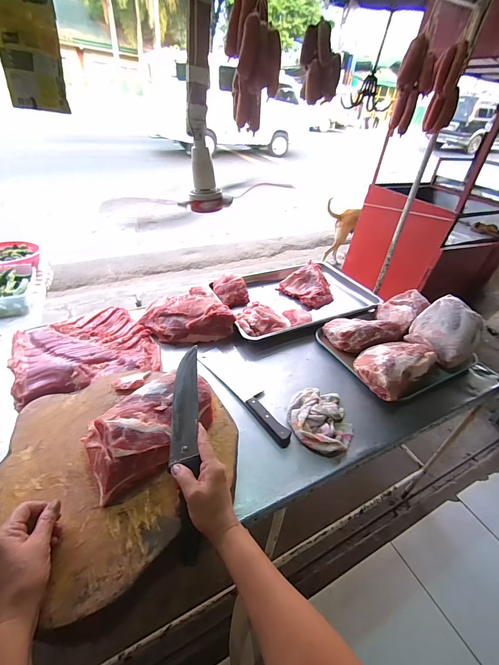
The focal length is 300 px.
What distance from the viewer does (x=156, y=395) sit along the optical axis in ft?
1.753

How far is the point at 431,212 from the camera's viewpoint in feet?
4.941

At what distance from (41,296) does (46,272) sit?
0.227 meters

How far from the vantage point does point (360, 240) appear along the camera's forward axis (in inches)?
78.96

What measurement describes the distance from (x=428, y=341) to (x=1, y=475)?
104.1cm

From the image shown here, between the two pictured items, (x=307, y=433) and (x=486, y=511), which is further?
(x=486, y=511)

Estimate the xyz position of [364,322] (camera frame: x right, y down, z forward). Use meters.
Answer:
(0.363, -0.033, 0.943)

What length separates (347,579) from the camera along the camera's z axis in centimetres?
105.2

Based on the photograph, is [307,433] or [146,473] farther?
[307,433]

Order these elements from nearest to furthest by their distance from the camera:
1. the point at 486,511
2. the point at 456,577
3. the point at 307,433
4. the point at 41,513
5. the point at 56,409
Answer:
1. the point at 41,513
2. the point at 56,409
3. the point at 307,433
4. the point at 456,577
5. the point at 486,511

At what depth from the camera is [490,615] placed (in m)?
0.958

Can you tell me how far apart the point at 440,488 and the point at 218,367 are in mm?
1229

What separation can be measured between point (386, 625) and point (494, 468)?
88.6 centimetres

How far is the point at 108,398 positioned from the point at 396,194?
183.3cm

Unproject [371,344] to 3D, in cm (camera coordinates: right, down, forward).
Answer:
(36.3, 3.5, 89.1)

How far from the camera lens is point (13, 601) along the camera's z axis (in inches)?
12.60

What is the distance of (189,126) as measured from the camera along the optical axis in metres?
0.630

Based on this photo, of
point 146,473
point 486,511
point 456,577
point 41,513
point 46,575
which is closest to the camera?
point 46,575

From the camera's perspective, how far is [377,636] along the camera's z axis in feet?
3.171

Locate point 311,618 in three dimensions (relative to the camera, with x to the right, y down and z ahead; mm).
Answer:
(70, 323, 337)

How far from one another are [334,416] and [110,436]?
495 millimetres

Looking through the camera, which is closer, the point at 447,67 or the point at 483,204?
the point at 447,67

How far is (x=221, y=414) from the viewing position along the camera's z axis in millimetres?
605
